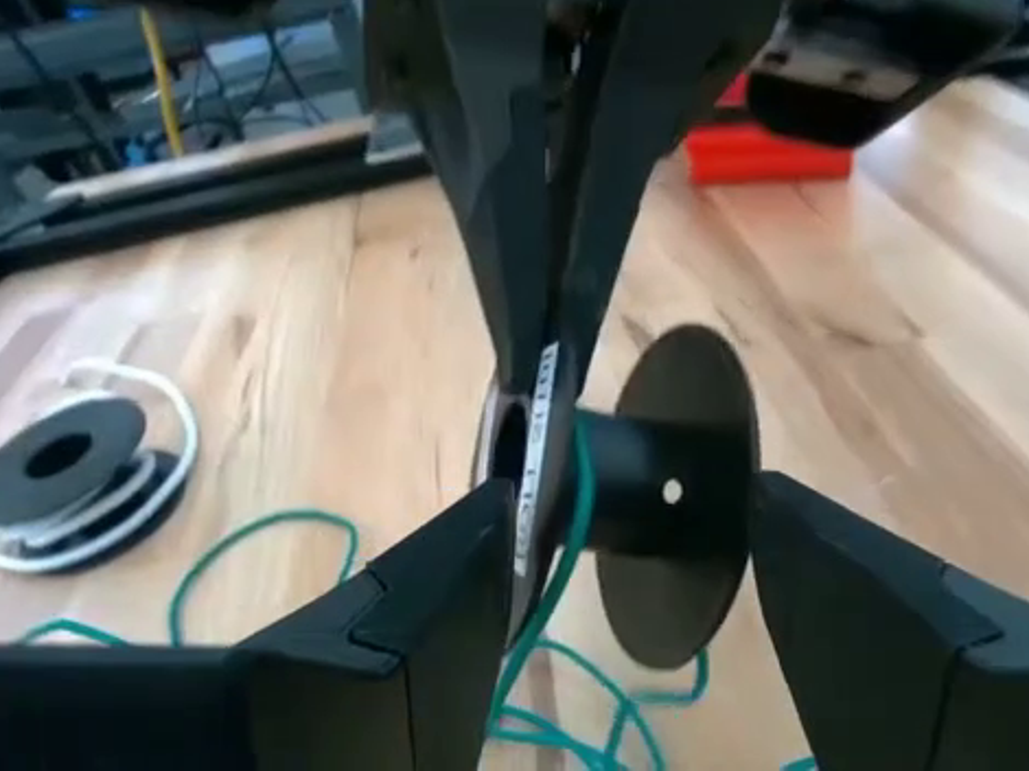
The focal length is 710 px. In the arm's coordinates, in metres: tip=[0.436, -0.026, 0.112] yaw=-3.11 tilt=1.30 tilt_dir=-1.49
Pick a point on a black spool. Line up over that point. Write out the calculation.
Black spool: pixel (662, 520)
Going straight down, the gripper lands at: (661, 623)
Error right in the image ~ 0.003 m
Error up in the image ~ 0.014 m
Image right, in the arm's axes = (cos(yaw), sin(yaw)) = (cos(-3.11), sin(-3.11)) = (-1.000, -0.032)
Image up, in the arm's axes = (-sin(yaw), cos(yaw)) = (0.032, -1.000)
Move = error right * image right + error up * image up = 0.003 * (-1.000, -0.032) + 0.014 * (0.032, -1.000) = (-0.003, -0.014) m
Goal = tip + move = (0.436, -0.026) + (-0.003, -0.014) = (0.433, -0.040) m
Distance to move = sqrt((-0.003)**2 + (-0.014)**2) = 0.014 m
Already lined up (within 0.02 m)? 0.014 < 0.02, so yes
